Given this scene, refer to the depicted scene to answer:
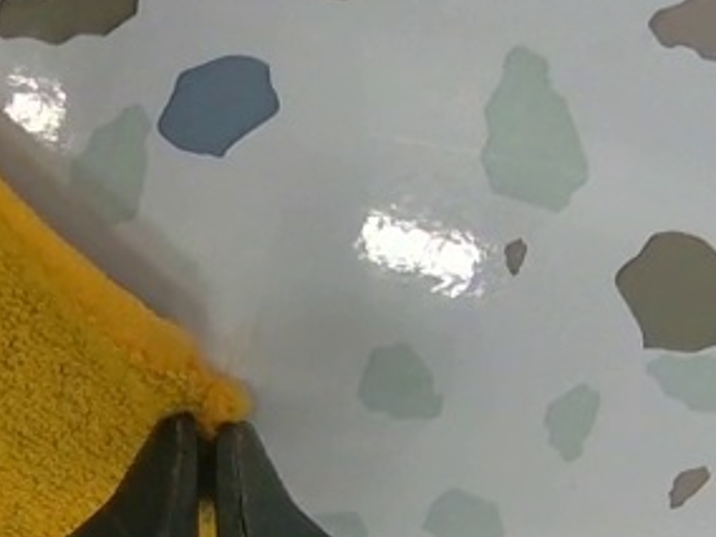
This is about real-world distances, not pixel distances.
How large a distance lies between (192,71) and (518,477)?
0.08 metres

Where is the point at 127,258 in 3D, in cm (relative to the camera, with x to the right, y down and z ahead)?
(-3.2, -0.1, 13.5)

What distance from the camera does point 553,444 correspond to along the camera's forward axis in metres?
0.16

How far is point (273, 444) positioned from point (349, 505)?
1.7cm

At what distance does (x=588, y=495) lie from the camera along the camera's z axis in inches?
6.45

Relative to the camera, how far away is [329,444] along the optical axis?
15.3cm

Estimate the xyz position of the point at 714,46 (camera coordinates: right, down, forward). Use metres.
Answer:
(0.044, -0.027, 0.133)

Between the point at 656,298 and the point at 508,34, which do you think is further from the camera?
the point at 656,298

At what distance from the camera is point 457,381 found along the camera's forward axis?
15.1cm

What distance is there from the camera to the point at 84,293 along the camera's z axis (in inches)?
5.30

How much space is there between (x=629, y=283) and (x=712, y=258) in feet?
0.04

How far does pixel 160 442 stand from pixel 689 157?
79mm

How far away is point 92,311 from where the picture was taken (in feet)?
0.45

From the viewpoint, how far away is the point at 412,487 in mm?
159

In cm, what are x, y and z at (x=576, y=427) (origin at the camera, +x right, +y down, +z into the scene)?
(3.3, 2.5, 15.7)

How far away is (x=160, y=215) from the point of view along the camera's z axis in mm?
133

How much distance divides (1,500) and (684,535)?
4.38 inches

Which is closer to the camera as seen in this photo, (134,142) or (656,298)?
(134,142)

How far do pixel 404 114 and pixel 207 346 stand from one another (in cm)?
4.3

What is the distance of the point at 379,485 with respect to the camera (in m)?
0.16
